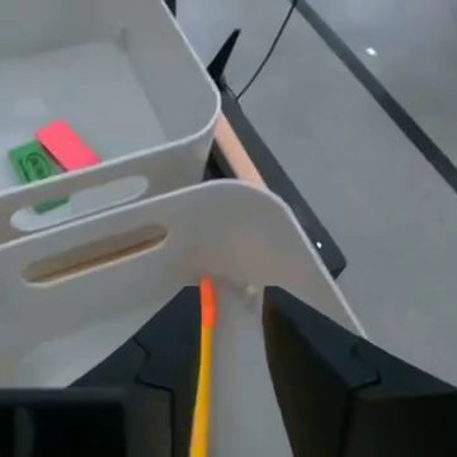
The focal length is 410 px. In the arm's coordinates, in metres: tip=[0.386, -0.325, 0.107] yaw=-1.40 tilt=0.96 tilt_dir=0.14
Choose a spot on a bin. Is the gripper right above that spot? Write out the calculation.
Bin: pixel (19, 64)
Going straight down, the gripper lands at: (214, 391)
Error right in the image ≈ -0.140 m
Error up in the image ≈ 0.225 m
Image right, in the arm's axes = (cos(yaw), sin(yaw)) = (cos(-1.40), sin(-1.40)) = (0.170, -0.985)
Image up, in the arm's axes = (-sin(yaw), cos(yaw)) = (0.985, 0.170)
Move = error right × image right + error up × image up = -0.140 × (0.170, -0.985) + 0.225 × (0.985, 0.170) = (0.198, 0.176) m
Target = tip + move = (0.386, -0.325) + (0.198, 0.176) = (0.584, -0.149) m
Distance to move = √(0.198² + 0.176²) = 0.265 m
Lined up (within 0.02 m)? 0.265 ≥ 0.02, so no
